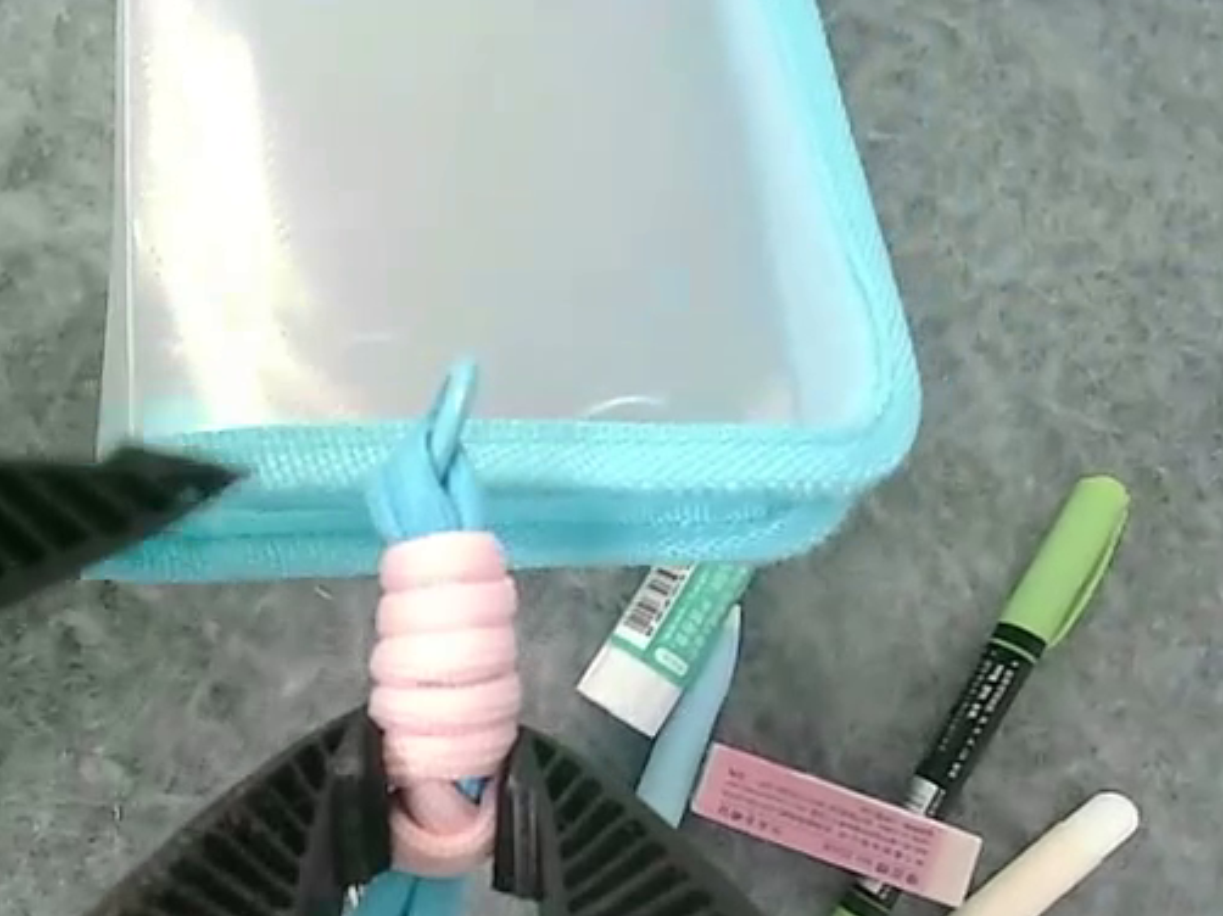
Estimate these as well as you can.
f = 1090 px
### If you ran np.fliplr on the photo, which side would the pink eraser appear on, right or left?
left

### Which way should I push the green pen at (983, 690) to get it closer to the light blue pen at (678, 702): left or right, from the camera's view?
left

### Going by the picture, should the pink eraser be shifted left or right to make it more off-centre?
right

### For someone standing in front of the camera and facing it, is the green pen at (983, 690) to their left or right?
left

